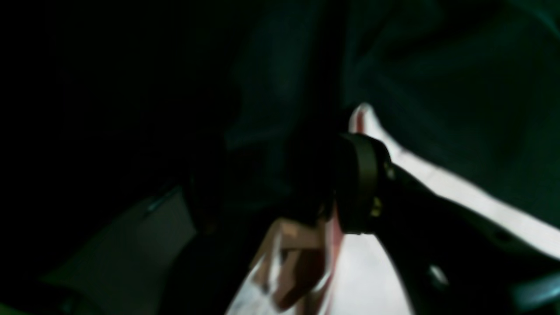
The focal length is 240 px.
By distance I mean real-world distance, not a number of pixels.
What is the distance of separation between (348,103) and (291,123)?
2.00 inches

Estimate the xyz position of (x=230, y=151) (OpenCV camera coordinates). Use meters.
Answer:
(-0.044, -0.007, 0.193)

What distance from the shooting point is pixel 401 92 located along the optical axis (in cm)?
20.0

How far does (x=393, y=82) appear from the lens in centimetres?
20.1

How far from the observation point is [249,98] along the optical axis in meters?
0.190

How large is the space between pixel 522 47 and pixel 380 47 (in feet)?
0.378

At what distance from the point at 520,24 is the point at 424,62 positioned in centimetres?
8.2

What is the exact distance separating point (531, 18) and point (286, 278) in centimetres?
29.3

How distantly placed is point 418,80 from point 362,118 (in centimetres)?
5.9

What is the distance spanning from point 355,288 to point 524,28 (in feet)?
0.831

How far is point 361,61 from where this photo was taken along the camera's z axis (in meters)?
0.196

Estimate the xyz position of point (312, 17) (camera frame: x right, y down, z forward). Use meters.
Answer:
(0.021, -0.110, 0.183)

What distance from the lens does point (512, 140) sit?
192 millimetres

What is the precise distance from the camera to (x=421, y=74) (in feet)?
0.654

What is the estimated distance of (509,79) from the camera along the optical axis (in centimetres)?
19.2

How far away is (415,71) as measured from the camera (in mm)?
200

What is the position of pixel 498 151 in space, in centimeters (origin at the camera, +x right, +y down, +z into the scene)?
(17.5, -0.7, 19.2)

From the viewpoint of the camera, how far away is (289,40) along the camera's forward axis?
7.29 inches
